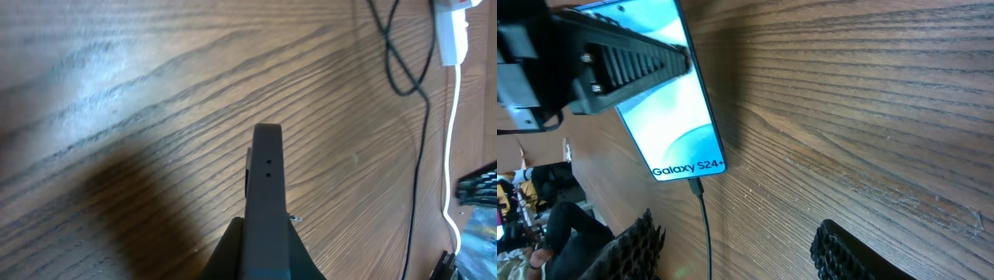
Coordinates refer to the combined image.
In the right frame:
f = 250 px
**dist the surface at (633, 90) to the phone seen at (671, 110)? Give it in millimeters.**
It's about 35 millimeters.

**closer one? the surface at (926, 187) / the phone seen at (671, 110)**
The surface at (926, 187), by the look of it.

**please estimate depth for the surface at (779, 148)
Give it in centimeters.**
Close to 22.3 centimeters.

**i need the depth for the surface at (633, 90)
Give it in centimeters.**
Its depth is about 17.5 centimeters.

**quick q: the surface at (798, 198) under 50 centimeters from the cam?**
Yes.

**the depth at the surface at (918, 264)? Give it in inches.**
Its depth is about 6.4 inches.

